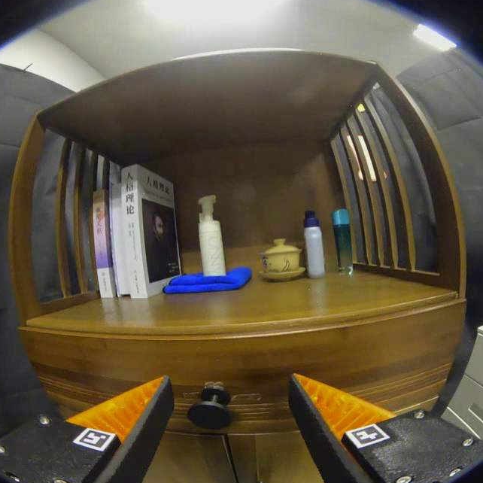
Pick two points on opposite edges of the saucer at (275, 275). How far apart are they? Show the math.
Real size ≈ 7.7 cm
Edge pixels: (262, 276), (303, 272)
Apparent size = √((303 - 262)² + (276 - 272)²) = 41 px
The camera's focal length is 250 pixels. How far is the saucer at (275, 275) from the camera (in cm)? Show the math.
Depth = focal length × real size / apparent size = 250 × 7.7 / 41 = 47.0 cm
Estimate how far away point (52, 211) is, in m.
0.744
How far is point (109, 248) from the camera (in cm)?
44.2
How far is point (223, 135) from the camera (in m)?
0.485
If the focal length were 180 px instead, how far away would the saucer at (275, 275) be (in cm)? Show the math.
Depth = focal length × real size / apparent size = 180 × 7.7 / 41 = 33.8 cm
